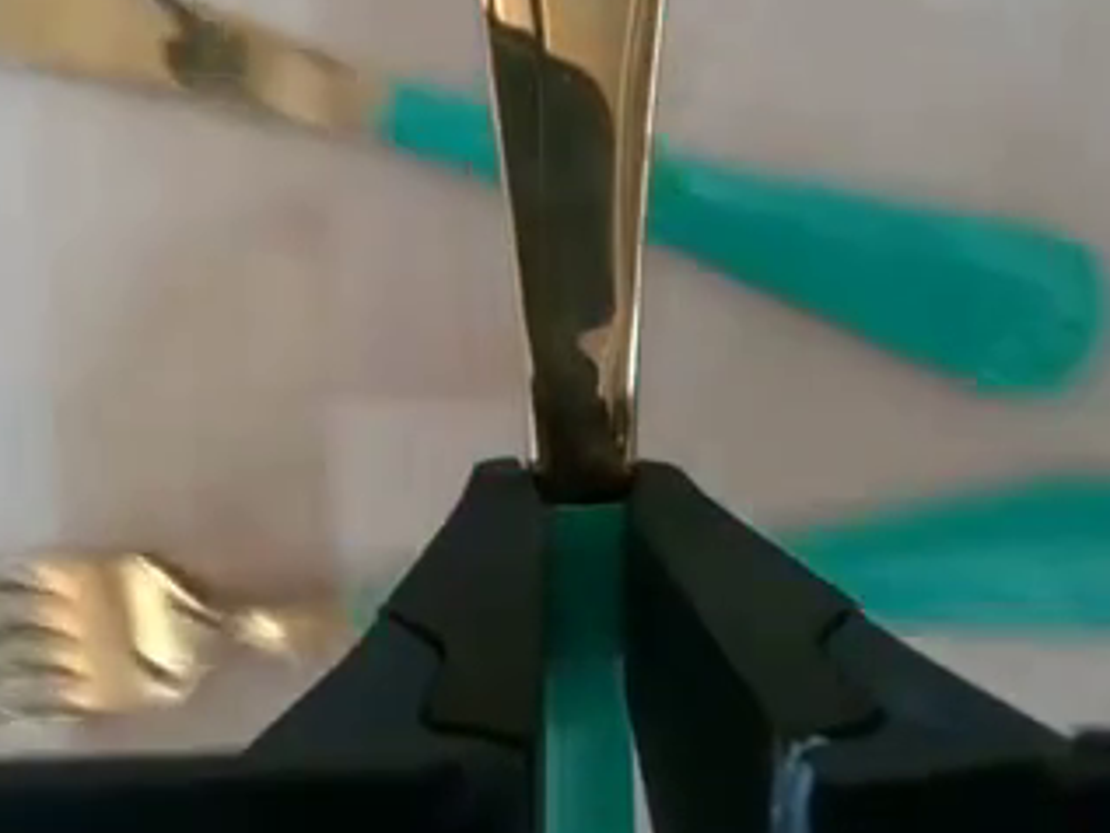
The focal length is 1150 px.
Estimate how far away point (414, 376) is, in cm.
16.9
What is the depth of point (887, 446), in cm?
15.5
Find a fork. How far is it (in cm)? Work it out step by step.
Pixel: (78, 638)
Endpoints: (27, 561), (58, 722)
Size in the image = √((58 - 27)² + (722 - 561)²) = 164 px
Physical size ≈ 2.7 cm
Distance from the camera = focal length · physical size / size in the image = 1150 · 2.7 / 164 = 18.9 cm
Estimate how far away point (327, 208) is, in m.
0.170
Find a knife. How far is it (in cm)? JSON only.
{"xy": [968, 288], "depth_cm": 15.0}
